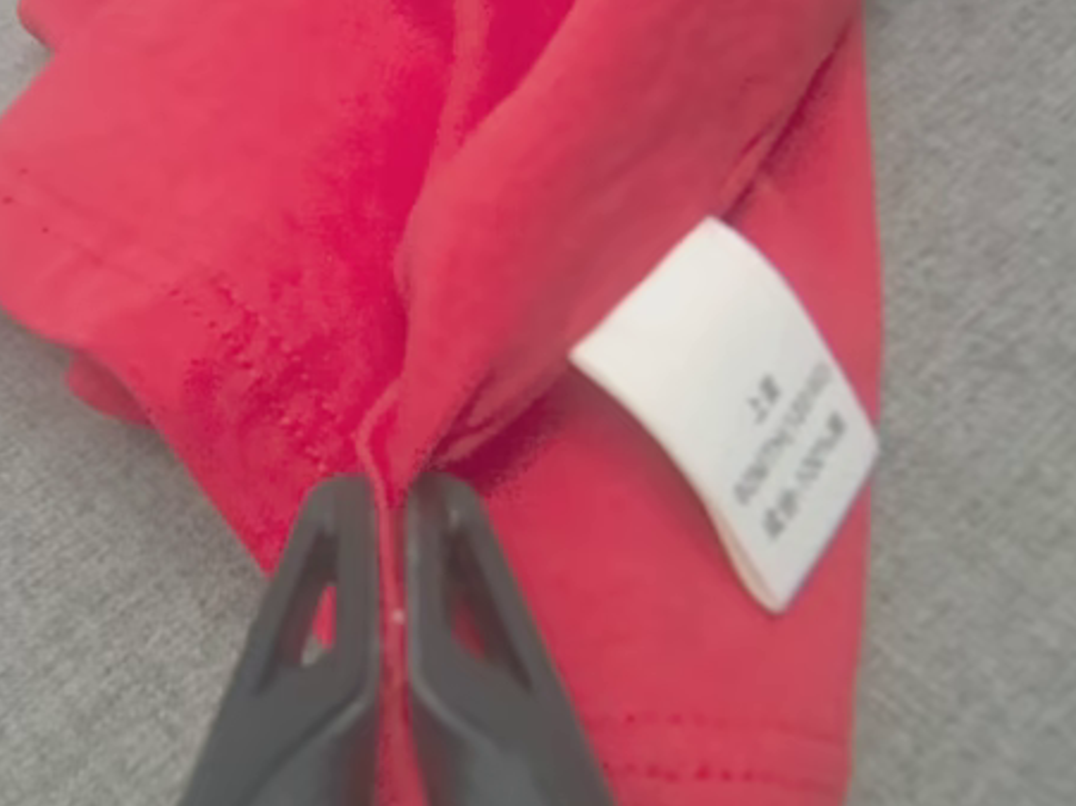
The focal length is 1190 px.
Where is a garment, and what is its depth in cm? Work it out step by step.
Pixel: (413, 67)
Opposite edges: (48, 59), (876, 225)
Size in the image = sqrt((876 - 48)^2 + (225 - 59)^2) = 844 px
True size ≈ 11.7 cm
Depth = focal length * true size / size in the image = 1190 * 11.7 / 844 = 16.5 cm
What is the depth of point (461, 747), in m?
0.073
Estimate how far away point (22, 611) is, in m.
0.143
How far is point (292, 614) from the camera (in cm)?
8.4
